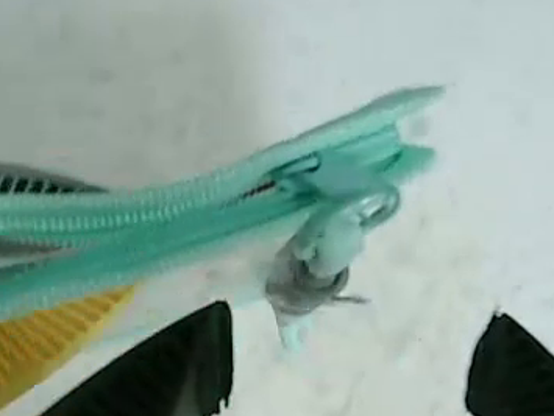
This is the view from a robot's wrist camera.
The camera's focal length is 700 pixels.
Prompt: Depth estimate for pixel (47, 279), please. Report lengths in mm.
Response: 150 mm

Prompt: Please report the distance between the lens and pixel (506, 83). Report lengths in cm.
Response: 38.5 cm

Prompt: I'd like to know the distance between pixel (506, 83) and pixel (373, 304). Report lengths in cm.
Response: 14.6 cm

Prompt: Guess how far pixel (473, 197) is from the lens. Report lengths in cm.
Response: 36.4 cm

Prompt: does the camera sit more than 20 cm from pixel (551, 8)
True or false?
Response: True

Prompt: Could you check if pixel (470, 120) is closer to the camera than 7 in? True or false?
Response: False

